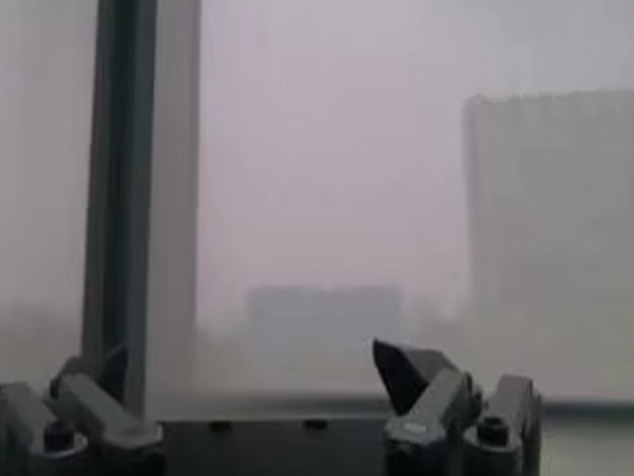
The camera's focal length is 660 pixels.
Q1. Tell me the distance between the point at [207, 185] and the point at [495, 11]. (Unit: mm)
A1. ~491mm

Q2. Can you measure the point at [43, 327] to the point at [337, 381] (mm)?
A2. That's roughly 438mm.

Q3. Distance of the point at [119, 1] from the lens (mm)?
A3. 1016mm from the camera.

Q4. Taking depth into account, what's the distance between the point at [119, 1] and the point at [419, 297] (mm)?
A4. ~654mm

